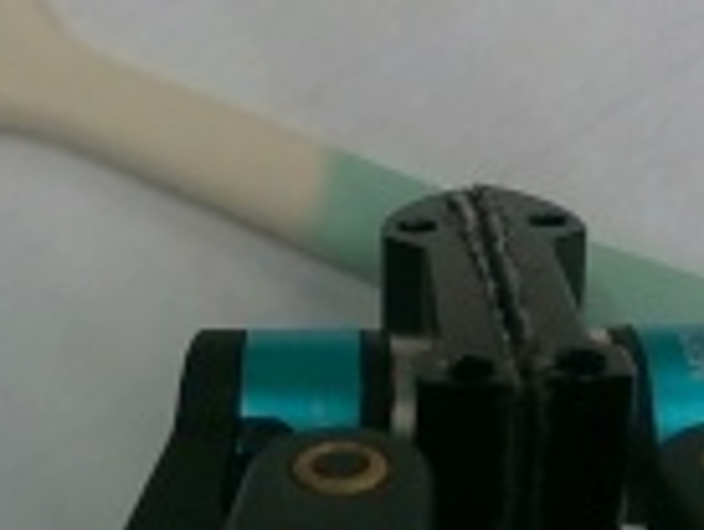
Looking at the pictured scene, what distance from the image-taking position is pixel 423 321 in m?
0.087

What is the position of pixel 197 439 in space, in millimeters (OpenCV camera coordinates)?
(-11, 12, 78)

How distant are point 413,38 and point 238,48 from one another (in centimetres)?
1.9

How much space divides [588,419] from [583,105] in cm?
5.5

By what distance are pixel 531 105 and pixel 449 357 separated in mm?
52

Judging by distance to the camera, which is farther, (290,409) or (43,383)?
(43,383)

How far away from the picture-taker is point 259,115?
119 millimetres

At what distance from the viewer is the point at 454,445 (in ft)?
0.240

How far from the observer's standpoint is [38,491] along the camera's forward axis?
10.4cm

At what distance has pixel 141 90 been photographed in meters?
0.120

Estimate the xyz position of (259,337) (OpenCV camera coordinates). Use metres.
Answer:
(-0.007, 0.005, 0.083)

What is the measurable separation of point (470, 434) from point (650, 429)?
1.3 centimetres

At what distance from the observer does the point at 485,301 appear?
8.0cm

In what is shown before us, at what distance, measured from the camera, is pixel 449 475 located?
0.243 feet

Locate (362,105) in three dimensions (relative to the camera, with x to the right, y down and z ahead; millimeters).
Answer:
(1, -17, 120)

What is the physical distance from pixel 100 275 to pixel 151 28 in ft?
0.098

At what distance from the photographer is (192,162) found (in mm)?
116

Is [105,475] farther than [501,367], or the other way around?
[105,475]

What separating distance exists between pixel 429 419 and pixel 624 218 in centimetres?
4.9

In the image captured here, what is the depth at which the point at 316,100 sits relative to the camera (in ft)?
0.394
